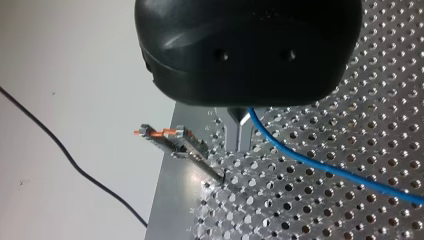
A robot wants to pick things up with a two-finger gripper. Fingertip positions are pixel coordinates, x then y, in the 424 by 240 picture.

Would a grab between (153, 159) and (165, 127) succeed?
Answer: Yes

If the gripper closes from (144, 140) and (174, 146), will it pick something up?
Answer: No

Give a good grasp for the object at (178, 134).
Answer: [[172, 165], [184, 122]]

